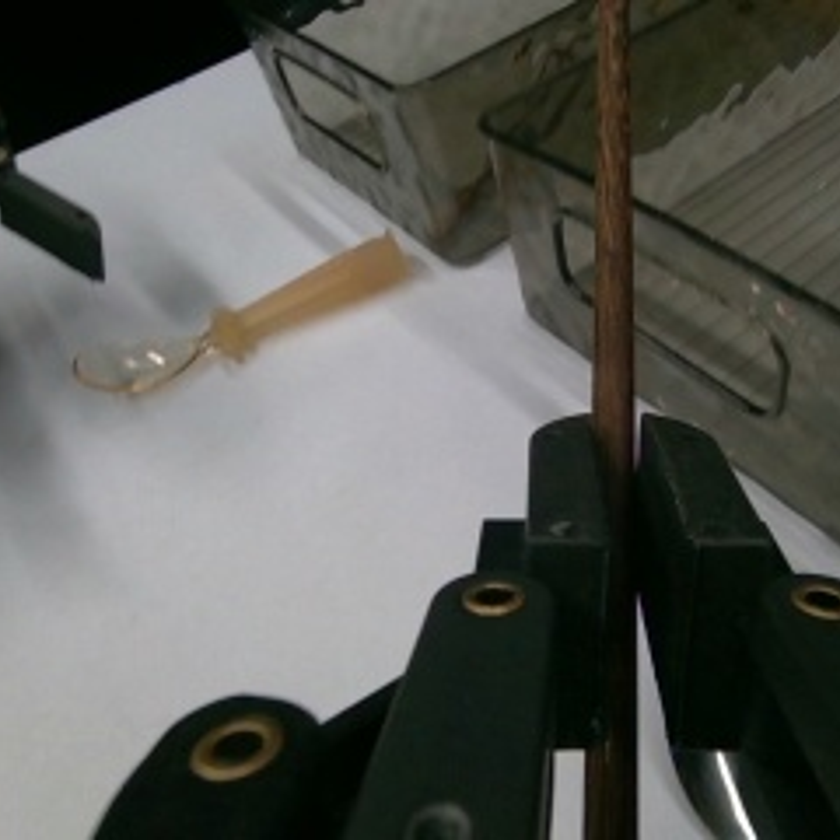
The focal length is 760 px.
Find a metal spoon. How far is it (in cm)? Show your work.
Position in the image: (124, 369)
Edge pixels: (89, 383), (405, 260)
Apparent size = √((405 − 89)² + (383 − 260)²) = 339 px
Actual size ≈ 13.3 cm
Depth = focal length × actual size / apparent size = 760 × 13.3 / 339 = 29.8 cm
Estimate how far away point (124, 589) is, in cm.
23.3
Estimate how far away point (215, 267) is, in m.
0.336
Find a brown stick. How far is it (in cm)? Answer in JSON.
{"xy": [614, 754], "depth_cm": 8.0}
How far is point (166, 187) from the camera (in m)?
0.389
